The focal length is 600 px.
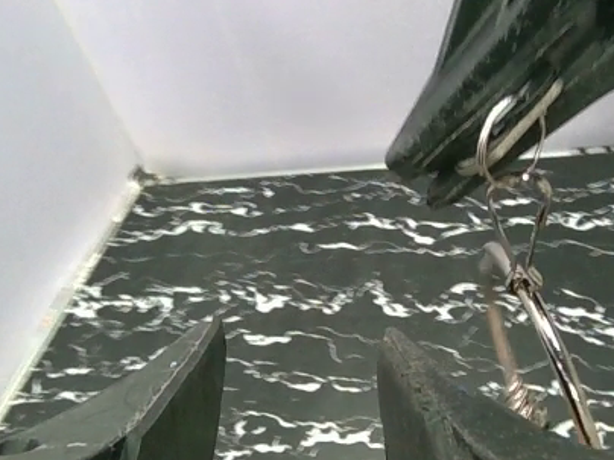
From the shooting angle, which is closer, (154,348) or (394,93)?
(154,348)

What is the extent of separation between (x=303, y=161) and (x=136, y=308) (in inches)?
13.09

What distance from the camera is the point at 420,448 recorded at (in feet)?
0.302

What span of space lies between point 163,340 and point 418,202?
1.154 feet

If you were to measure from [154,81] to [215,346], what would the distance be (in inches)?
31.65

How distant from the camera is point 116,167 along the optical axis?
0.947 metres

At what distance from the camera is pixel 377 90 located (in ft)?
2.587

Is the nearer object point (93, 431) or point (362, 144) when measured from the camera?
point (93, 431)

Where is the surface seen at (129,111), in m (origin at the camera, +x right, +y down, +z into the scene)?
(-0.274, -0.183, 0.932)

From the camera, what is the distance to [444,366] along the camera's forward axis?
0.566 m

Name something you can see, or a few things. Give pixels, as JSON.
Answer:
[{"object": "hanging keyring", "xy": [546, 331]}]

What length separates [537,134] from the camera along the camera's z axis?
12.5 cm

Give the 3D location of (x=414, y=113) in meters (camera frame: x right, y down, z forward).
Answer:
(0.025, -0.027, 0.142)

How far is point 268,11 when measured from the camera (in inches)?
29.50

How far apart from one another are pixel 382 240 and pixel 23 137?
484 mm

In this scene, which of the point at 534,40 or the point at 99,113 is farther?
the point at 99,113

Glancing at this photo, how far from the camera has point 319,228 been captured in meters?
0.762

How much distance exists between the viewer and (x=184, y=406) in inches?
3.99
